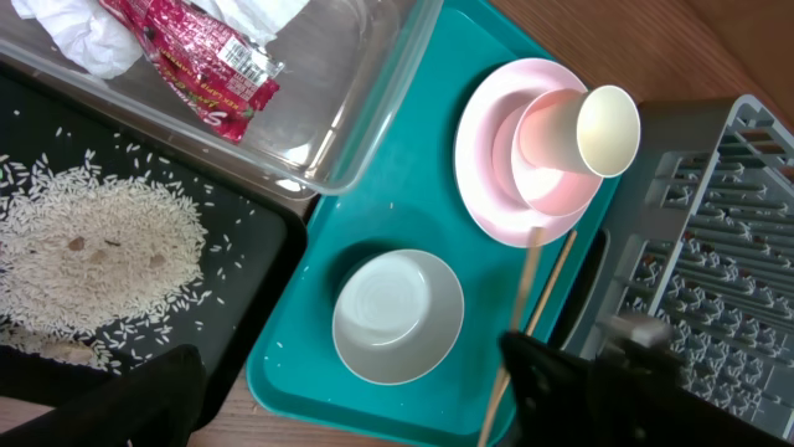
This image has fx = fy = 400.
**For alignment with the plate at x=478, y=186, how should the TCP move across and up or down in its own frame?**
77 mm right, then 67 mm down.

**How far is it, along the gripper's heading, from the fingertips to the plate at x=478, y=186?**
298 mm.

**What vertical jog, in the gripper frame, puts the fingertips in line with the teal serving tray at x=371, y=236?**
101 mm down.

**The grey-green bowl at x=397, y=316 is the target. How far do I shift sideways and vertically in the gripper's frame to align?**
1 mm left, then 179 mm down.

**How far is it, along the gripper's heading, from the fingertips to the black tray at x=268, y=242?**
225 mm.

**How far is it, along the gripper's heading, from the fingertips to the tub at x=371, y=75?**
291 mm.

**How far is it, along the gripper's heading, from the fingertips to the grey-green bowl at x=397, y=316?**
242 mm.

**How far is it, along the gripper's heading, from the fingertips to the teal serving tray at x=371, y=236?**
258 mm.

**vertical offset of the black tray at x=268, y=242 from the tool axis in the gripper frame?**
89 mm down.

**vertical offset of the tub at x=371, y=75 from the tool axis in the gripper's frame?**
36 mm up.

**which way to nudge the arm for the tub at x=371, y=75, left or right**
Left.

